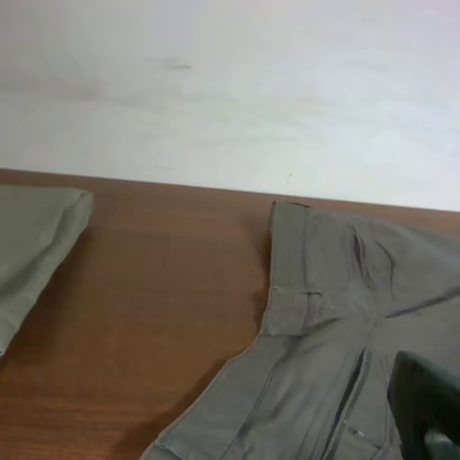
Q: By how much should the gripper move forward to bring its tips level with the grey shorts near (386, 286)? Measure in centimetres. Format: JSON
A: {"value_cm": 30.8}
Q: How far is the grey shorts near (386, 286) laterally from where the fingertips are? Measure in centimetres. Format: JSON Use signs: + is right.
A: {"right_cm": 21.0}
